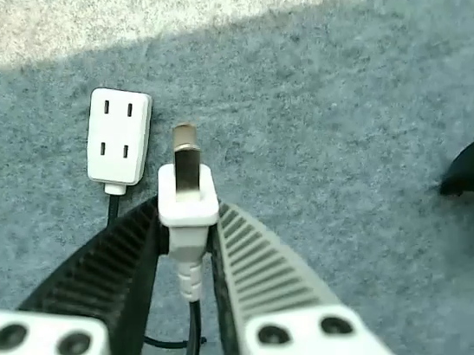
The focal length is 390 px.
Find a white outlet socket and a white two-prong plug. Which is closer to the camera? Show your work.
White outlet socket: pixel (119, 136), depth ≈ 20.5 cm
White two-prong plug: pixel (187, 201), depth ≈ 11.4 cm
Compare the depths: 11.4 < 20.5
Closer to the camera: white two-prong plug
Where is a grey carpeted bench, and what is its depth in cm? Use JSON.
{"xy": [334, 112], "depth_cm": 23.4}
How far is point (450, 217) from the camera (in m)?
0.246
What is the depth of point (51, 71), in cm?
21.9
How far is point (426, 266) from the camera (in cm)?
24.8
